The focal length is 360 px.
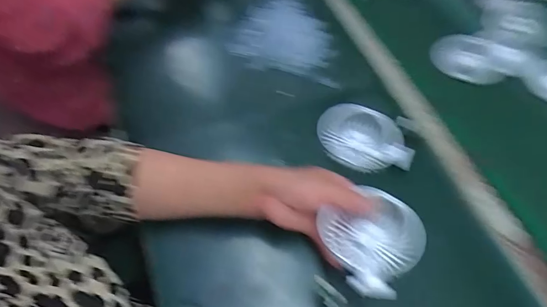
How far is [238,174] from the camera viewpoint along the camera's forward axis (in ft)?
1.319

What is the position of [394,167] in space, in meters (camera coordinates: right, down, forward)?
(0.158, 0.018, 0.474)

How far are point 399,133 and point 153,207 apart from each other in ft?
1.087

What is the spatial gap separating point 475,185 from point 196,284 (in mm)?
375

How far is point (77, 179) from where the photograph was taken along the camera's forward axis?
377 millimetres

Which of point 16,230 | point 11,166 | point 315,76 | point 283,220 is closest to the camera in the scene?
point 16,230

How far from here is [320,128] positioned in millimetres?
508

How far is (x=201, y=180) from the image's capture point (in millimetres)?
409

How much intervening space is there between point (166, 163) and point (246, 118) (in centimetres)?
22.3

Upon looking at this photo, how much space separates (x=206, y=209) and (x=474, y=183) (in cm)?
35.0

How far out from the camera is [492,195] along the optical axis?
0.474 metres

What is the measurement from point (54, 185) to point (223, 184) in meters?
0.162

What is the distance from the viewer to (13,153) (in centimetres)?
32.1

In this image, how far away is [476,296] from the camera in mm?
424

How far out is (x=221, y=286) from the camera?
0.414 m

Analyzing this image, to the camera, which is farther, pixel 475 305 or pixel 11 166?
pixel 475 305

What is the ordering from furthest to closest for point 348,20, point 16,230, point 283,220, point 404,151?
point 348,20 > point 404,151 > point 283,220 > point 16,230

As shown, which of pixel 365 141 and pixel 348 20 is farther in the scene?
pixel 348 20

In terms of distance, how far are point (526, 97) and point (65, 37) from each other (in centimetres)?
69.9

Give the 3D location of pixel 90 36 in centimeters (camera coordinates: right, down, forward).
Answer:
(-27.6, -17.6, 54.9)

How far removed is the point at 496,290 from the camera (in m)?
0.418

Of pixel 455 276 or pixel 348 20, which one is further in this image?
pixel 348 20

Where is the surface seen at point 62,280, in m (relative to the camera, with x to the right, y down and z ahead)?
(-0.164, 0.099, 0.283)
